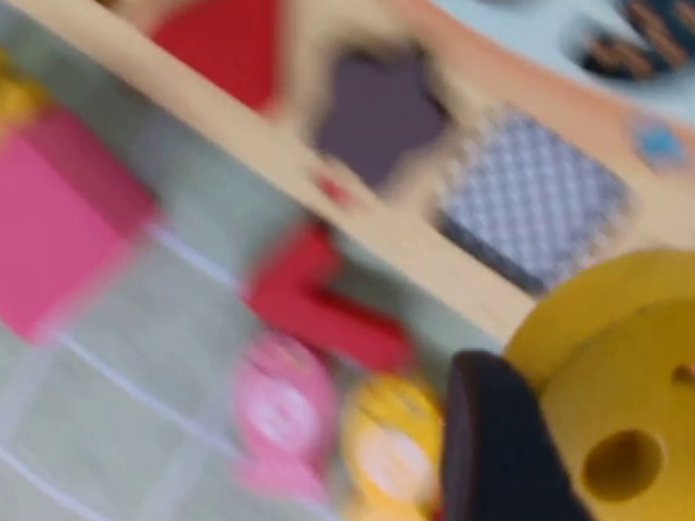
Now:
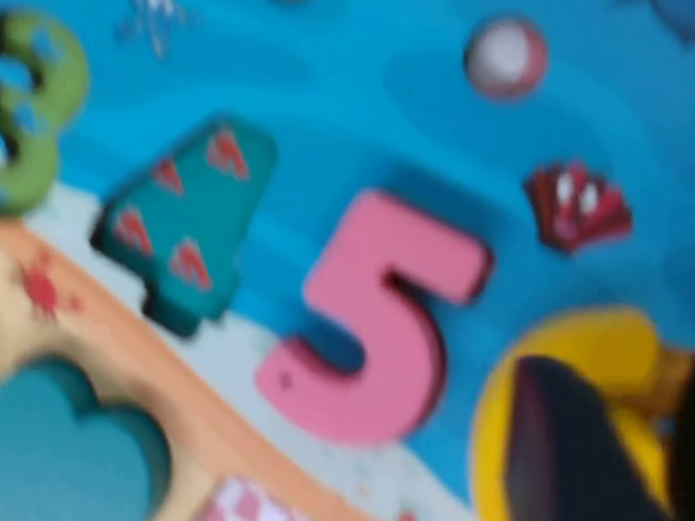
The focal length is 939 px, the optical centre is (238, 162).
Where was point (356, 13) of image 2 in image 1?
out of view
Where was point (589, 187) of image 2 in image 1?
out of view
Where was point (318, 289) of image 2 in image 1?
out of view
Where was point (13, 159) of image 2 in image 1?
out of view
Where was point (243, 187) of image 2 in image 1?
out of view
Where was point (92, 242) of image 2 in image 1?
out of view
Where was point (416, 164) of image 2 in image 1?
out of view
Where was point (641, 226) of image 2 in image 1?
out of view
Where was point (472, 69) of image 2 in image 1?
out of view
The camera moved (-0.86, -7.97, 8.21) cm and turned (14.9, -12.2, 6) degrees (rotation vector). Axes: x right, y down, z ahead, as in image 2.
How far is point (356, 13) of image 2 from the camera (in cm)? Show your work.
Match in image 1: out of view, so can't triangulate
Depth by eye: about 15.7 cm
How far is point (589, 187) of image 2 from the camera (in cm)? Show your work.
Match in image 1: out of view, so can't triangulate
Depth by eye: about 14.3 cm
